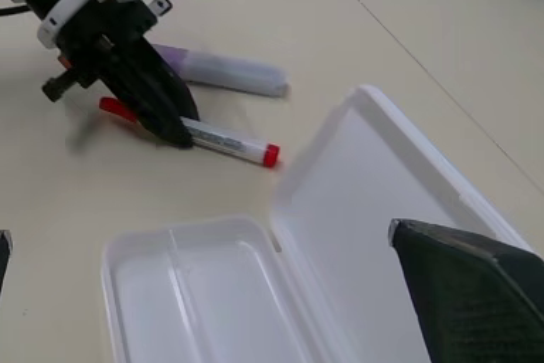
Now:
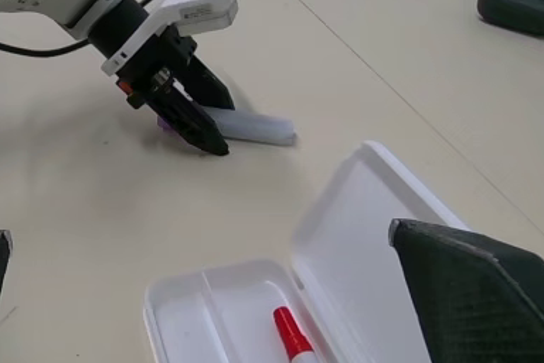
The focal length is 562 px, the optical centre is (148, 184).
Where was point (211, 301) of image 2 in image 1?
[177, 261]
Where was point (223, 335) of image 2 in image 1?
[187, 299]
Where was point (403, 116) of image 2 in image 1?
[407, 71]
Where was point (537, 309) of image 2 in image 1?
on the gripper
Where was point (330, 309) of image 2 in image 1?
[308, 276]
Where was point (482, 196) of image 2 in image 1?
[488, 160]
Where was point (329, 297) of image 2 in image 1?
[308, 262]
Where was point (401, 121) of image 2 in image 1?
[405, 76]
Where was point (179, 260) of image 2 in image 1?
[146, 214]
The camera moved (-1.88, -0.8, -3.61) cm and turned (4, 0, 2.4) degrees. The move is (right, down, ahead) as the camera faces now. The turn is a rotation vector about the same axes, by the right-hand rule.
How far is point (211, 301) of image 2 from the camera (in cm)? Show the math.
Same point in image 1: (177, 261)
Lens distortion: small
With the camera's turn undone = (177, 261) rotated by (-4, 0, -2.4) degrees = (181, 300)
Shift in x = 181 - 211 = -30 px
Pixels from centre = 181 - 148 = 33 px
Depth = (focal length × move right - pixels from centre × move ahead) / shift = (562 × (-1.88) - 33 × (-3.61)) / (-30) = (-1056.56 - (-119.13)) / (-30) = -937.43 / (-30) = 31.2 cm
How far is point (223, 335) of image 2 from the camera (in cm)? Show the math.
Same point in image 1: (187, 299)
Lens distortion: small
With the camera's turn undone = (187, 299) rotated by (-4, 0, -2.4) degrees = (193, 339)
Shift in x = 193 - 223 = -30 px
Pixels from centre = 193 - 148 = 45 px
Depth = (focal length × move right - pixels from centre × move ahead) / shift = (562 × (-1.88) - 45 × (-3.61)) / (-30) = (-1056.56 - (-162.45)) / (-30) = -894.11 / (-30) = 29.8 cm
